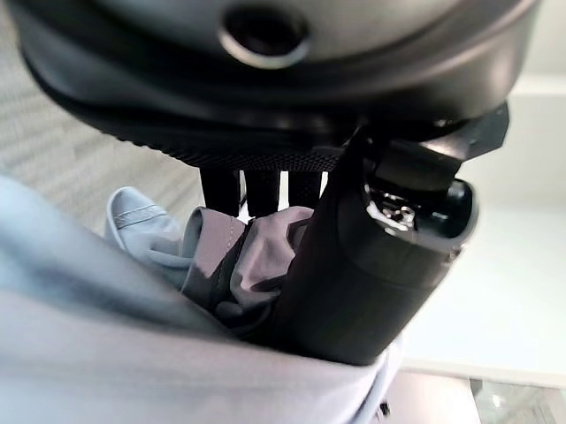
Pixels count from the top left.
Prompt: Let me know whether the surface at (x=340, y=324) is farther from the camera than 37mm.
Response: Yes

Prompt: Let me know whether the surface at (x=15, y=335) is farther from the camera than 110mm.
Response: No

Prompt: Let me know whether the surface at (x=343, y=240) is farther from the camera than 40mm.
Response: Yes

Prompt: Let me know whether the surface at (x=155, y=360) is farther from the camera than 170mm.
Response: No

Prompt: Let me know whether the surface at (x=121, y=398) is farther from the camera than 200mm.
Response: No

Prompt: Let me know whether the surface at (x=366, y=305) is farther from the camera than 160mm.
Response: No

